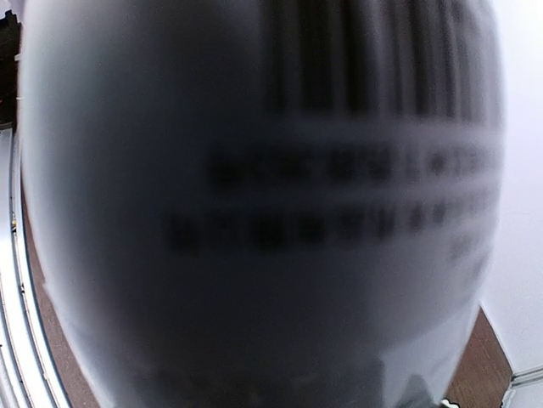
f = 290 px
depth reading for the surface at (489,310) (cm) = 51.6
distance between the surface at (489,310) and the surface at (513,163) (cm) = 34.3
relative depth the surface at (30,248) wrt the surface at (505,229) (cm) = -22.1
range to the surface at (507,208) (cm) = 46.0
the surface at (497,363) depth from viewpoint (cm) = 43.5
